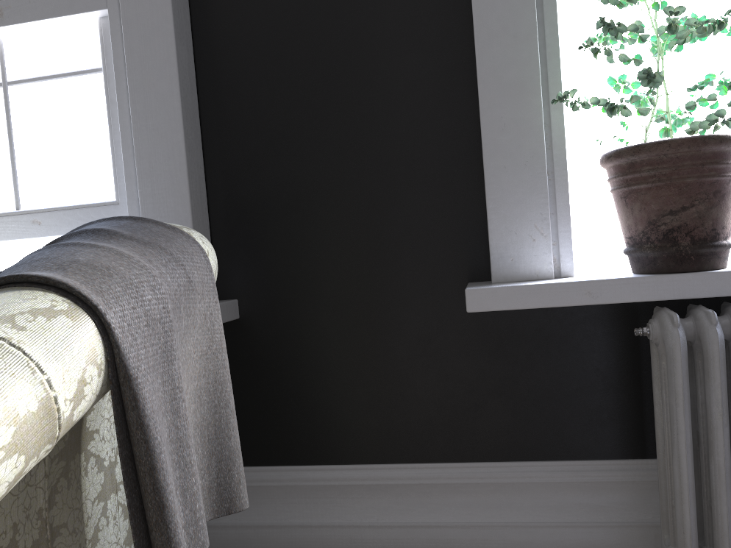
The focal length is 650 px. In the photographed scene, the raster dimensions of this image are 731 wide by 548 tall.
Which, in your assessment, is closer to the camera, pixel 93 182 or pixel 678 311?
pixel 678 311

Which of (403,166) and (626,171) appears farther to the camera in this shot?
(403,166)

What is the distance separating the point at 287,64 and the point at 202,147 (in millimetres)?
400

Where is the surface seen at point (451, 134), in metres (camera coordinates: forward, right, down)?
(2.08, 0.27, -0.44)

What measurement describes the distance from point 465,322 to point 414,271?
0.76 ft

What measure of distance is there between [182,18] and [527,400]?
167cm

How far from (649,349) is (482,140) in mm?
822

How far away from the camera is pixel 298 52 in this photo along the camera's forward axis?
2.16m

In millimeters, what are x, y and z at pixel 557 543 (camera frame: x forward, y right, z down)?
(2031, 601, 847)

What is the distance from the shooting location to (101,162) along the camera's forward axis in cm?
227

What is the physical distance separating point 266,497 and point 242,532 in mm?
151

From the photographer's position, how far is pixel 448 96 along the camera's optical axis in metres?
2.08

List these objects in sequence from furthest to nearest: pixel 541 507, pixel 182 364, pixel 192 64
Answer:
pixel 192 64 → pixel 541 507 → pixel 182 364

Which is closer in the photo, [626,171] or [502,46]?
[626,171]

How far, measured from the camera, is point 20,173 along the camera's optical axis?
7.65 feet

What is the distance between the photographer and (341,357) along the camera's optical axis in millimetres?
2176

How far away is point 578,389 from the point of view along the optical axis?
2041 mm

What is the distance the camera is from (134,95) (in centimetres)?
212

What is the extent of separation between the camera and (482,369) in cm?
209

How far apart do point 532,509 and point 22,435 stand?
5.69 feet

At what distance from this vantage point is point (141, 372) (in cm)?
88

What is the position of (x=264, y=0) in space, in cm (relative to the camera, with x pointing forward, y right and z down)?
(217, -33, -90)

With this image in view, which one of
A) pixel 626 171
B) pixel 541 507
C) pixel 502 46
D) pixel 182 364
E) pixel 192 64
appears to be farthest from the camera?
pixel 192 64
